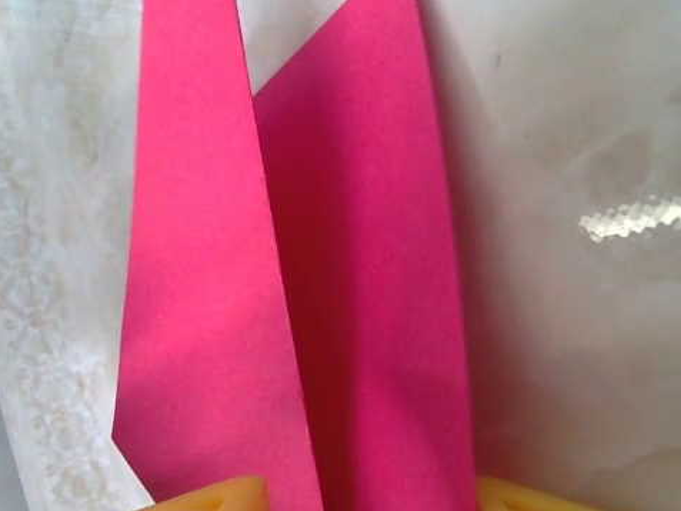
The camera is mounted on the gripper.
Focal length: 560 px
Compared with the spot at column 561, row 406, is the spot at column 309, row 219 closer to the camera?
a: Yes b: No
b
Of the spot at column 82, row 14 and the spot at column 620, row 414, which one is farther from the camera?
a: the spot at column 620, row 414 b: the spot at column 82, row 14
b
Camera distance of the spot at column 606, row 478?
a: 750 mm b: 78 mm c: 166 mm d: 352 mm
b
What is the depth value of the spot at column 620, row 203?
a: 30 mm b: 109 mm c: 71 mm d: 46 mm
c
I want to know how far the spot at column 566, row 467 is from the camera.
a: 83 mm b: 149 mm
a
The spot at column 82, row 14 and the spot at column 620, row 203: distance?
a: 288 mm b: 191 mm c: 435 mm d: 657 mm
b
